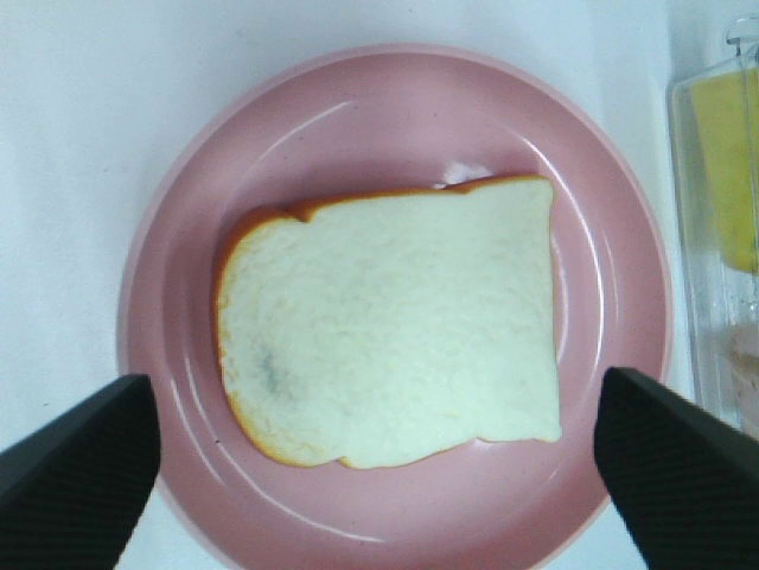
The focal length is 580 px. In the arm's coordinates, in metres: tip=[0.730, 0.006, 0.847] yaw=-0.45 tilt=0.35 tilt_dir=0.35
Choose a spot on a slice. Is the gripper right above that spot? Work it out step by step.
Slice: at (386, 317)
Going straight down, the gripper lands at: (309, 321)
Error right in the picture ≈ 0.029 m
Error up in the picture ≈ 0.001 m
Picture right, in the arm's axes = (cos(yaw), sin(yaw)) = (cos(-0.45), sin(-0.45)) = (0.900, -0.435)
Picture up, in the arm's axes = (-sin(yaw), cos(yaw)) = (0.435, 0.900)
Move = error right × picture right + error up × picture up = 0.029 × (0.900, -0.435) + 0.001 × (0.435, 0.900) = (0.027, -0.012) m
New position = tip + move = (0.730, 0.006) + (0.027, -0.012) = (0.757, -0.006) m
Length of the move = √(0.027² + (-0.012)²) = 0.030 m
Lined up (within 0.02 m)? 0.030 ≥ 0.02, so no
